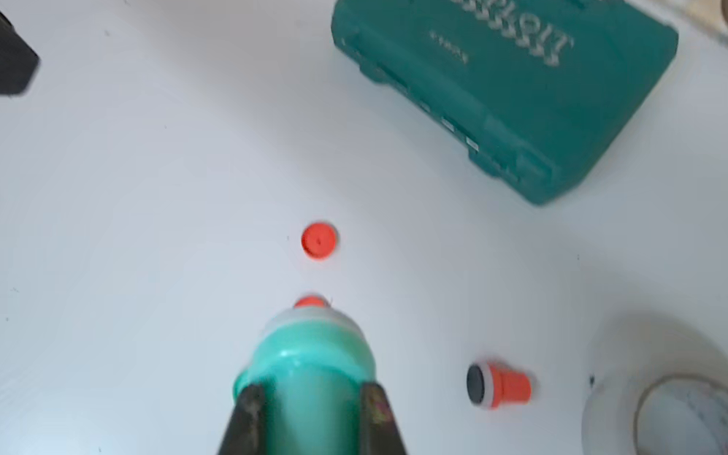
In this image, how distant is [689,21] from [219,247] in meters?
0.521

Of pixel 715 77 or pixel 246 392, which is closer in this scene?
pixel 246 392

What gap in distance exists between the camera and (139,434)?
13.20 inches

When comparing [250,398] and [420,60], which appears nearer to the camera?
[250,398]

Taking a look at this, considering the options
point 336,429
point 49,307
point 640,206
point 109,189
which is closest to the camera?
point 336,429

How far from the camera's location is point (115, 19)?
0.450 m

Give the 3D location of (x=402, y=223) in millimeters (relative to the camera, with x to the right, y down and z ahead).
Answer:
(29, -6, 400)

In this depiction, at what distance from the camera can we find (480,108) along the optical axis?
0.379m

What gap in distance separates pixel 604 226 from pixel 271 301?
0.264 meters

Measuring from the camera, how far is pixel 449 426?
356 mm

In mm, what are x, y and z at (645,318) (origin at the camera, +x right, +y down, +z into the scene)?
(198, 56, 391)

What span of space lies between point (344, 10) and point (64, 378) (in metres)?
0.341

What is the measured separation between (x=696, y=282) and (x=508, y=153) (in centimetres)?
16.4

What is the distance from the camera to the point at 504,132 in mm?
375

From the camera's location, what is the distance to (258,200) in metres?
0.397

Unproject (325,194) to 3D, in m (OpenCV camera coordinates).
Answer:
(-0.033, -0.027, 0.404)

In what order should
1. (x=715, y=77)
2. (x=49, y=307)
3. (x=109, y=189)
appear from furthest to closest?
(x=715, y=77) → (x=109, y=189) → (x=49, y=307)

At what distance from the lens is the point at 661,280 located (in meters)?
0.402

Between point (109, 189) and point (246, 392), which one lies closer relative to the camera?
point (246, 392)

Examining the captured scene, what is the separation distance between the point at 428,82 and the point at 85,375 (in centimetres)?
32.4

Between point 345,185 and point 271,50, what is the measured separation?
0.153 metres

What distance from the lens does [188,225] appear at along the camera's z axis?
385 millimetres

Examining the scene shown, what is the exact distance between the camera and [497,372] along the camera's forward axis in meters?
0.346
